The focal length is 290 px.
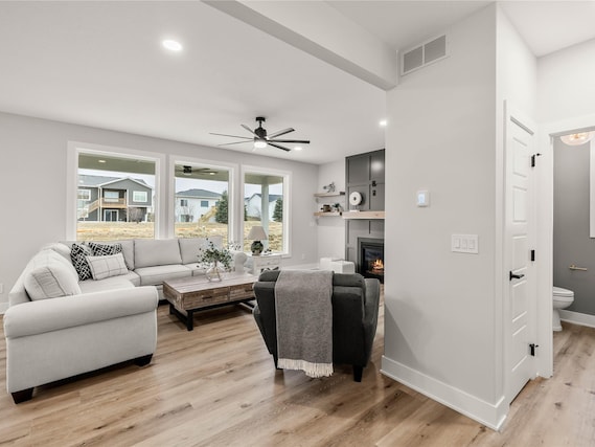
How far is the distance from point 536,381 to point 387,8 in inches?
118

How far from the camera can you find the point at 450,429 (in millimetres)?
1767

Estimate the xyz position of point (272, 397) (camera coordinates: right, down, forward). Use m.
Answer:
(-0.18, 1.26, 2.14)

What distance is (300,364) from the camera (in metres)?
2.19

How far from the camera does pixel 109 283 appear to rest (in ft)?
12.4

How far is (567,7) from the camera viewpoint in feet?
5.83

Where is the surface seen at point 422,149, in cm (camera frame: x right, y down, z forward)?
(95, -56, 215)

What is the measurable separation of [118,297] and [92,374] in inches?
28.1

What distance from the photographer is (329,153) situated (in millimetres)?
6283

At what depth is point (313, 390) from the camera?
220 centimetres

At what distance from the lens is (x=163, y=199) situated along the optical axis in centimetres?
536

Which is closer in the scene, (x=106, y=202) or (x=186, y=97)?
(x=186, y=97)

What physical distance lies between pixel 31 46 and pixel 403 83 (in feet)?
10.1

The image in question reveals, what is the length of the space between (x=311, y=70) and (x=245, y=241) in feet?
14.0

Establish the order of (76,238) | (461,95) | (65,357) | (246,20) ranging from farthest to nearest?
(76,238) > (65,357) > (461,95) > (246,20)

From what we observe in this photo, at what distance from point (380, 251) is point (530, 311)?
3761 mm

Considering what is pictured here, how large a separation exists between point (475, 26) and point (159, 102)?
337 centimetres

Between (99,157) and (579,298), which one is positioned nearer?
(579,298)

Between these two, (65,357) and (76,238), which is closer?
(65,357)

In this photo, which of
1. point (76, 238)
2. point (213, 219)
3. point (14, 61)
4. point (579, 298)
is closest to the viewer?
point (14, 61)

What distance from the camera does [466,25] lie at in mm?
1916

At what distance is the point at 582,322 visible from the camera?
3404mm

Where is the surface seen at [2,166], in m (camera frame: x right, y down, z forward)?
(-3.97, -0.76, 4.14)
